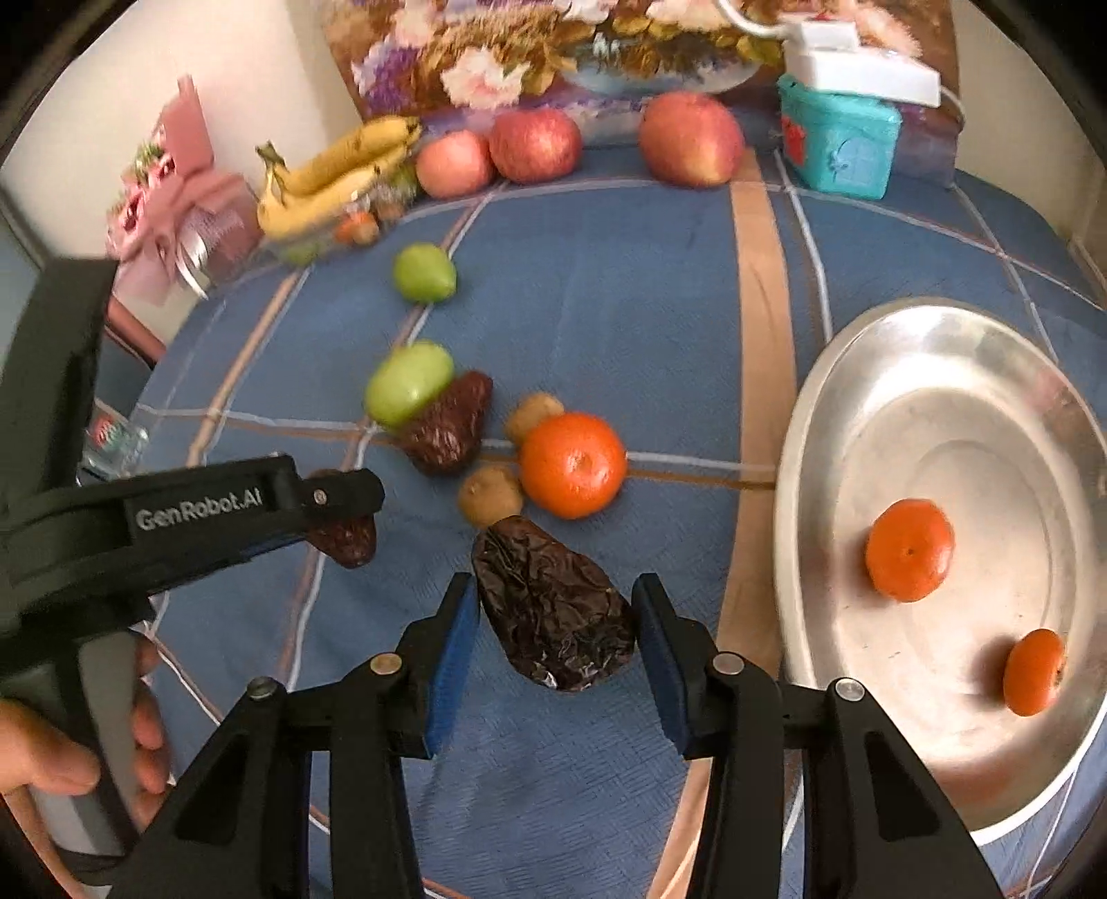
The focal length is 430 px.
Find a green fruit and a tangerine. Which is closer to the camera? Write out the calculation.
Green fruit: pixel (424, 276), depth ≈ 23.7 cm
Tangerine: pixel (574, 457), depth ≈ 15.0 cm
Compare the depths: 15.0 < 23.7
Answer: tangerine
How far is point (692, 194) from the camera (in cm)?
23.3
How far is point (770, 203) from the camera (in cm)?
21.2
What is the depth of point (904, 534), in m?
0.107
